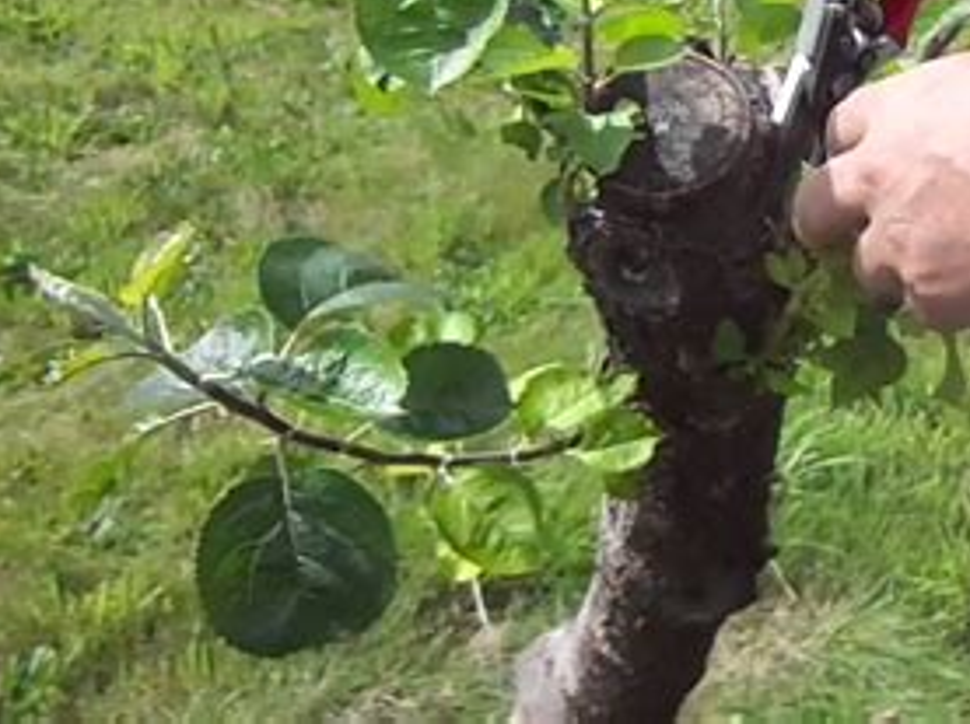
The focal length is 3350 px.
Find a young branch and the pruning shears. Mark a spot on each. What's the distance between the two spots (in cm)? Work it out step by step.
Young branch: at (341, 442), depth: about 131.7 cm
Pruning shears: at (866, 12), depth: about 136.2 cm
Offset across the image: about 27.1 cm
Depth offset = 136.2 - 131.7 = 4.5 cm
Total distance = sqrt(offset across the image^2 + depth offset^2) = sqrt(27.1^2 + 4.5^2) = 27.5 cm
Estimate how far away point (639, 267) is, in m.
1.403
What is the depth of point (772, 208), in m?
1.402
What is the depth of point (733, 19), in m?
1.433
